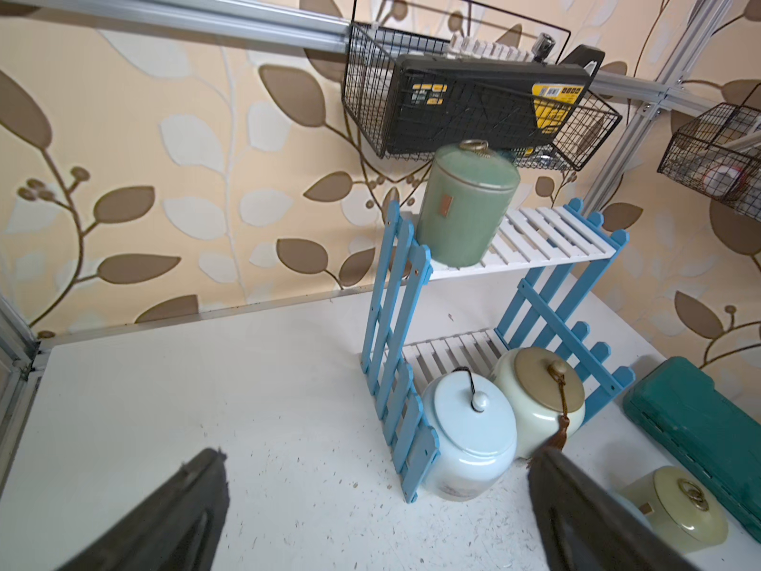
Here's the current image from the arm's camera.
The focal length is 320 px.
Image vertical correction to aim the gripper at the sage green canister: Up.
